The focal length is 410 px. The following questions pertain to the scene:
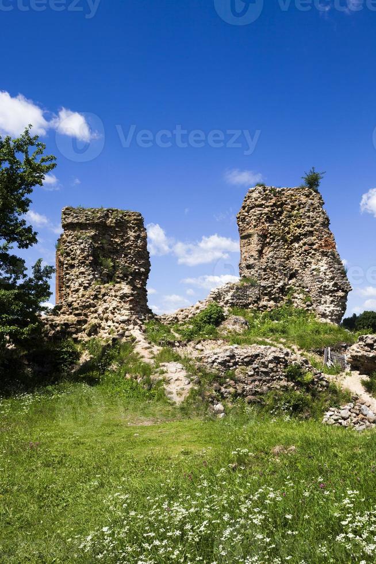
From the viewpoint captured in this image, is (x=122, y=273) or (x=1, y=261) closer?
(x=1, y=261)

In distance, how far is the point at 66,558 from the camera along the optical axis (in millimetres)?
4898

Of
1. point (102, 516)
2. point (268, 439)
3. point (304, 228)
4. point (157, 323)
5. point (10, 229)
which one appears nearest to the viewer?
point (102, 516)

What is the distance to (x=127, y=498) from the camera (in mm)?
6059

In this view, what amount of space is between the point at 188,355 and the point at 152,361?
6.44 feet

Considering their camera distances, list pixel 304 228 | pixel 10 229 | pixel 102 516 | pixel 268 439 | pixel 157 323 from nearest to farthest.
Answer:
pixel 102 516, pixel 268 439, pixel 10 229, pixel 157 323, pixel 304 228

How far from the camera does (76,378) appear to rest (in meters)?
15.7

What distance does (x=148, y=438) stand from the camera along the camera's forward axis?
954 centimetres

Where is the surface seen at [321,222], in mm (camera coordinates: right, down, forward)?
(8150, -3628, 24750)

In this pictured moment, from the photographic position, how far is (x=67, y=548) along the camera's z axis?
5094 mm

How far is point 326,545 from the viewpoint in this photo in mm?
4242

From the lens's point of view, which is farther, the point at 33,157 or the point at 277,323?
the point at 277,323

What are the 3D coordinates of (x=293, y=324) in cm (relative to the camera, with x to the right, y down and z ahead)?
(564, 229, 2172)

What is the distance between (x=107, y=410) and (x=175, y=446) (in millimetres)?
4244

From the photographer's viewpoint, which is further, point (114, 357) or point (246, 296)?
point (246, 296)

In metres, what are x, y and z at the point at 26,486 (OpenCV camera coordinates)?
(-2.81, 3.55, 7.07)

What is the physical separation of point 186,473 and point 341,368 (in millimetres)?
10946

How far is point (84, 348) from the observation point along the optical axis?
18109mm

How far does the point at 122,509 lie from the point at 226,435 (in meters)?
3.85

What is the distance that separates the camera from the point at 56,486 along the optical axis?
23.0ft

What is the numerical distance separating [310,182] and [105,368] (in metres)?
17.7

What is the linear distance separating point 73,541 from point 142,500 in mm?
1060

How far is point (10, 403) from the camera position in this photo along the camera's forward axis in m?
12.7
